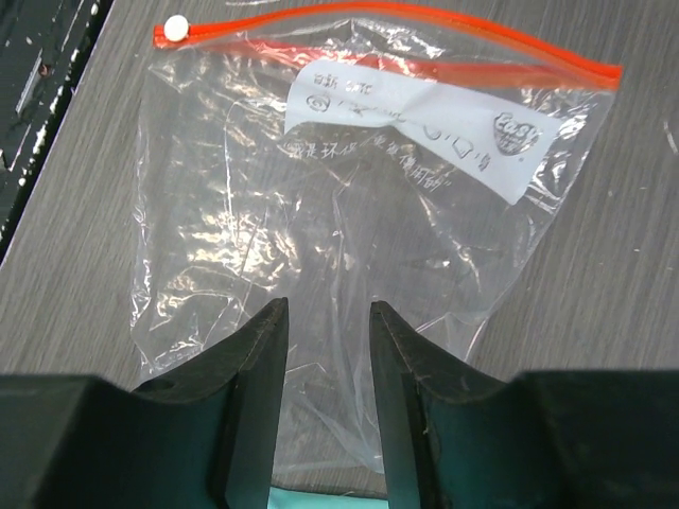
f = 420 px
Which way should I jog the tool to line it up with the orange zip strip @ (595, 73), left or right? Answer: right
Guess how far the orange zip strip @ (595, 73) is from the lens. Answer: 202 mm
